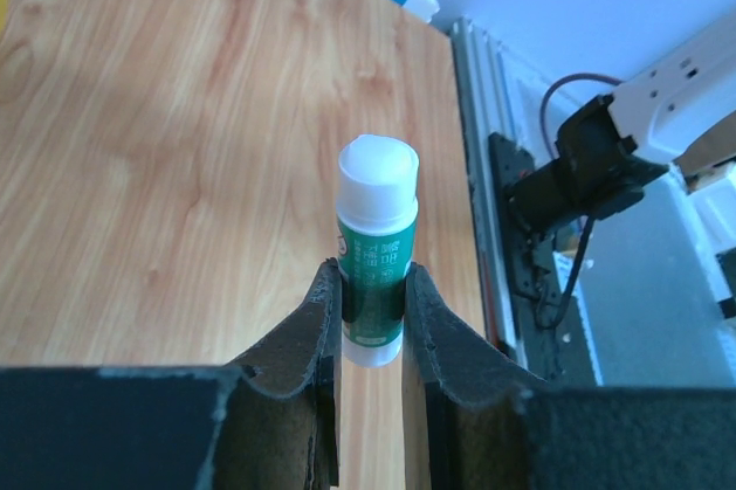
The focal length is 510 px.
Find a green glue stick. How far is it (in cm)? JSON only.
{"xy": [378, 221], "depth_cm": 11.4}
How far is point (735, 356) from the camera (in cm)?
73.0
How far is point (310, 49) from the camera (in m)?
0.453
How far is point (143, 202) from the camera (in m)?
0.291
